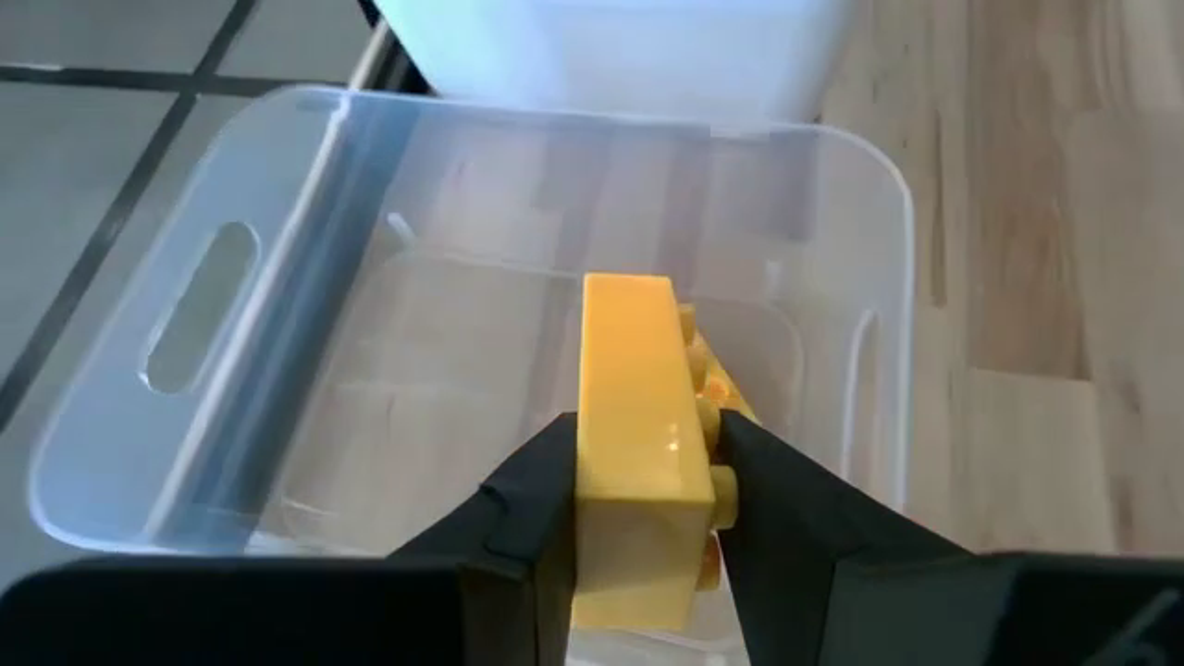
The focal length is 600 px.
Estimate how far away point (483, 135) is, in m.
0.274
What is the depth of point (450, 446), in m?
0.215
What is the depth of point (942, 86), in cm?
25.0
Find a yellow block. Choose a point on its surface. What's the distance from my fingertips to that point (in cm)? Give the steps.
Where the fingertips would meet: at (651, 443), depth ≈ 11.0 cm
Yellow block: at (642, 474), depth ≈ 8.5 cm
Forward = object depth − fingertip depth = 8.5 − 11.0 = -2.5 cm
Right of the fingertips ≈ -0.3 cm
Down from the fingertips ≈ 0.0 cm
Total distance = √(forward² + right² + down²) = √((-2.5)² + (-0.3)² + 0.0²) = 2.5 cm
